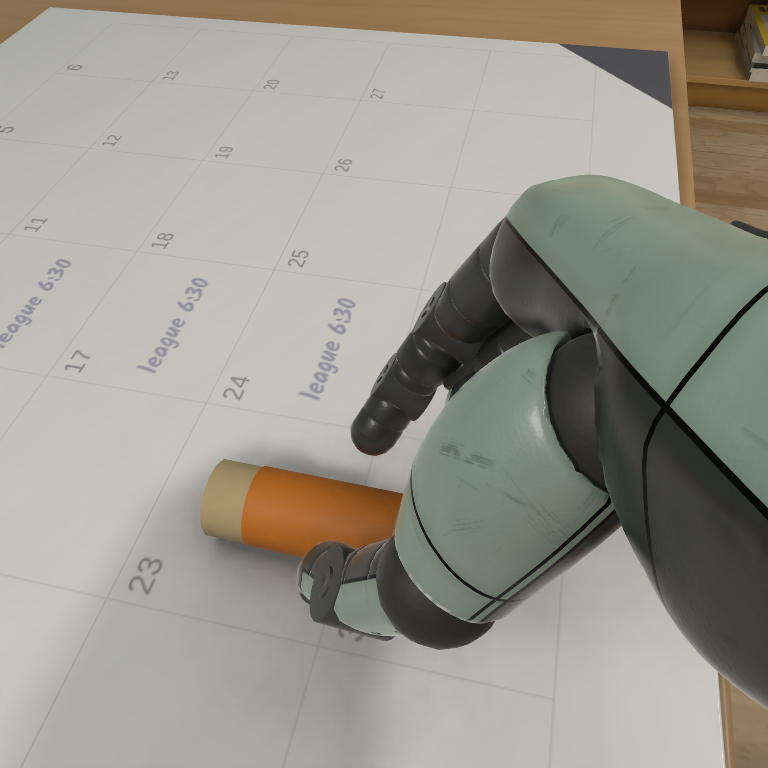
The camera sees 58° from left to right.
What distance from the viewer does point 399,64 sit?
42.5 centimetres

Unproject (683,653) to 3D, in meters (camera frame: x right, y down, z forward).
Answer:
(0.082, 0.074, 0.190)

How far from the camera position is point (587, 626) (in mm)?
195

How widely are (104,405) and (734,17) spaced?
225.8cm

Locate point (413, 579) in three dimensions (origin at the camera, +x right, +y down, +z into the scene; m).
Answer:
(0.005, 0.031, 0.110)

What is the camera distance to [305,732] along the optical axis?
0.179 metres

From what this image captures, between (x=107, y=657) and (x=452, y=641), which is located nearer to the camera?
(x=452, y=641)

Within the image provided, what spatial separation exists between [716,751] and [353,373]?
0.528 feet

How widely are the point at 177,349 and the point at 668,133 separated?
27.7cm

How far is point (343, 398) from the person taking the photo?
0.252m

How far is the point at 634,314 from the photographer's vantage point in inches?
3.16

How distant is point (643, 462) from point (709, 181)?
180.5 centimetres

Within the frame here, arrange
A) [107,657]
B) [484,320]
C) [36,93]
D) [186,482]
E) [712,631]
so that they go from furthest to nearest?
[36,93], [186,482], [107,657], [484,320], [712,631]

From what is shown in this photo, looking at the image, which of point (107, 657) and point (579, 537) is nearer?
point (579, 537)

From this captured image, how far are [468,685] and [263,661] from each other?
0.186ft

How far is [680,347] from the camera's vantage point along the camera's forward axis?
72mm

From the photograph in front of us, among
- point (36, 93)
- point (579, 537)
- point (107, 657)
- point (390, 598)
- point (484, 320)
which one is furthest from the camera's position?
point (36, 93)

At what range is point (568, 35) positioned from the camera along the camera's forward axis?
457 mm

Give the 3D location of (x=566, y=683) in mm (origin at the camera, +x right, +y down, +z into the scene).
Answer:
(49, 81, 185)

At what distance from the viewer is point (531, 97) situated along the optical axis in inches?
15.51

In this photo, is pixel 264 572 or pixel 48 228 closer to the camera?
pixel 264 572

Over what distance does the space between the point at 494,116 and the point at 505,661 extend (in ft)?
0.972

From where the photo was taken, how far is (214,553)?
21.3 cm
